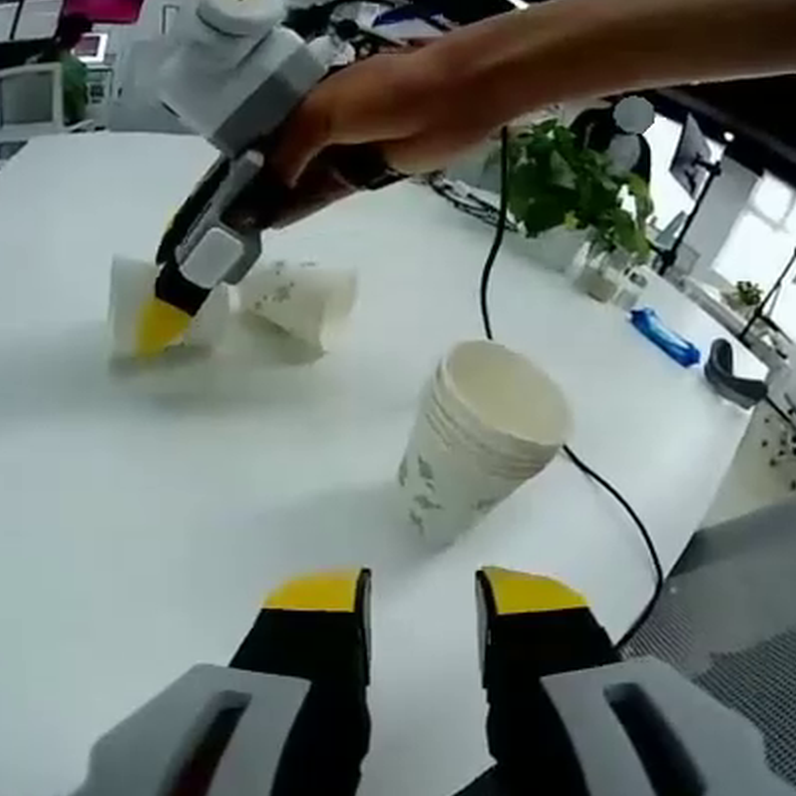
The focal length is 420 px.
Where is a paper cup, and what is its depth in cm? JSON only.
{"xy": [302, 298], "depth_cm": 31.1}
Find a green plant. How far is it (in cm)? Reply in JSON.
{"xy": [563, 184], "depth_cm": 72.3}
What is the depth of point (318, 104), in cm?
15.9
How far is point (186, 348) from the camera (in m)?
0.285
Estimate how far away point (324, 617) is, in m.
0.080
